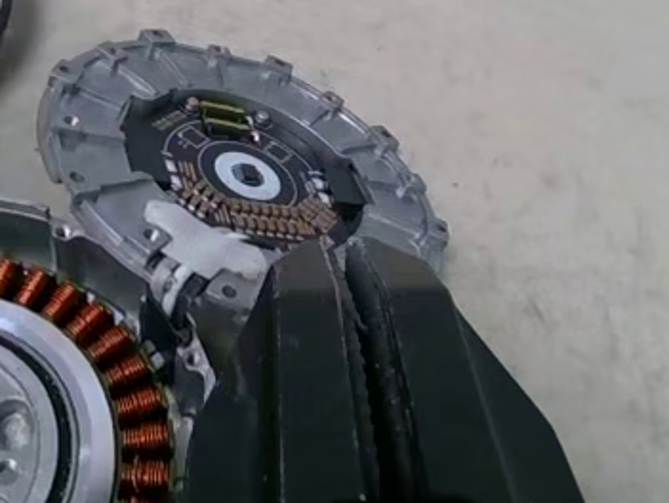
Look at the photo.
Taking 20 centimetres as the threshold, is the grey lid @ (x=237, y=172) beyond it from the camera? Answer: no
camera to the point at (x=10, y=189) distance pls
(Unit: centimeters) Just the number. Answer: 16
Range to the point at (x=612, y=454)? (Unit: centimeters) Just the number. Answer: 16
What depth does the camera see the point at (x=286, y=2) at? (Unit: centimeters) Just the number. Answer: 22
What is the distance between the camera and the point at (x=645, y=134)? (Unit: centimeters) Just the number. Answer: 22
